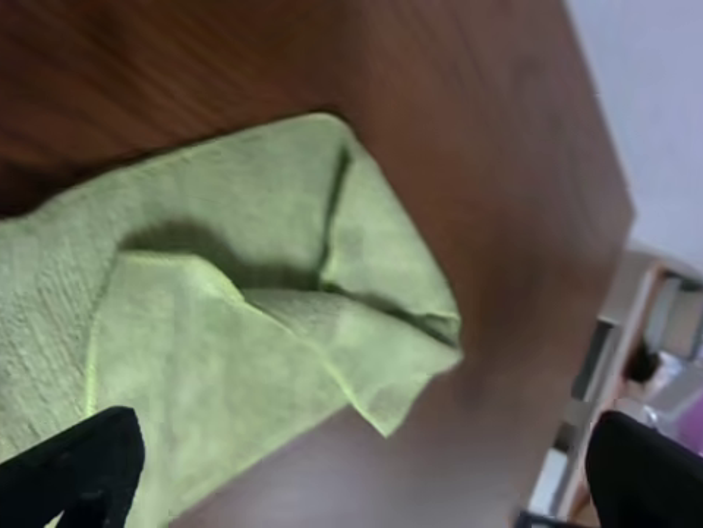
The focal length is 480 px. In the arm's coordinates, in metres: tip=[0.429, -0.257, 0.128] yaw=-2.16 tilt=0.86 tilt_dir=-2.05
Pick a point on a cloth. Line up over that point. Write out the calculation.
Cloth: pixel (214, 294)
Going straight down, the gripper lands at: (80, 263)
Offset right in the image ~ 0.048 m
Offset up in the image ~ -0.025 m
Image right, in the arm's axes = (cos(yaw), sin(yaw)) = (cos(-2.16), sin(-2.16)) = (-0.556, -0.831)
Image up, in the arm's axes = (-sin(yaw), cos(yaw)) = (0.831, -0.556)
Move = offset right * image right + offset up * image up = 0.048 * (-0.556, -0.831) + (-0.025) * (0.831, -0.556) = (-0.047, -0.026) m
Target = tip + move = (0.429, -0.257) + (-0.047, -0.026) = (0.382, -0.283) m
Distance to move = sqrt((-0.047)**2 + (-0.026)**2) = 0.054 m
Already lined up (within 0.02 m)? 0.054 >= 0.02, so no
